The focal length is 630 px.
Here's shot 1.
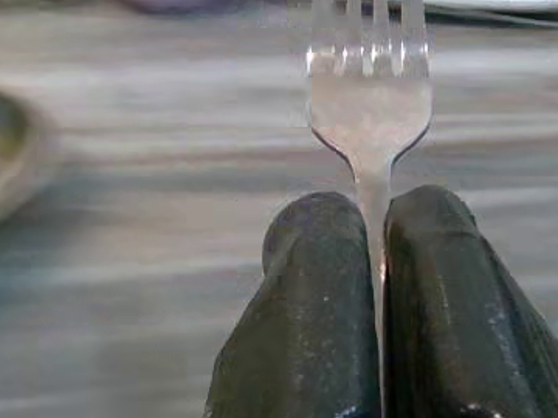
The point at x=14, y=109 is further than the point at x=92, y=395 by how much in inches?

around 3.6 in

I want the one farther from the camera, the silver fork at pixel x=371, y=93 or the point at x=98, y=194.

the point at x=98, y=194

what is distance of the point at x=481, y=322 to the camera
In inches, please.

around 2.4 in

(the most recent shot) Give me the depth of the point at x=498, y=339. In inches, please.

around 2.4 in

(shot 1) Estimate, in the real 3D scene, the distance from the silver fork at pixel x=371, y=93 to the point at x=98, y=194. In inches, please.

around 6.7 in

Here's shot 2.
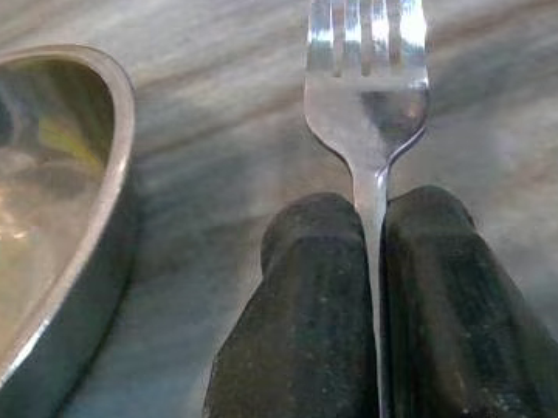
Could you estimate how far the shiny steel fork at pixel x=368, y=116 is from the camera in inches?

around 5.2 in

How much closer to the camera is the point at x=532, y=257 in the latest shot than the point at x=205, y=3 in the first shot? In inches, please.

15.1 in

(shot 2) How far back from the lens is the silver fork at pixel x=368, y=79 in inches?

around 5.4 in

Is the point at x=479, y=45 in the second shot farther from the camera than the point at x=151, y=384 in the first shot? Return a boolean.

false

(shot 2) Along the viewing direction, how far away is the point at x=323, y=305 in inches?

around 2.6 in

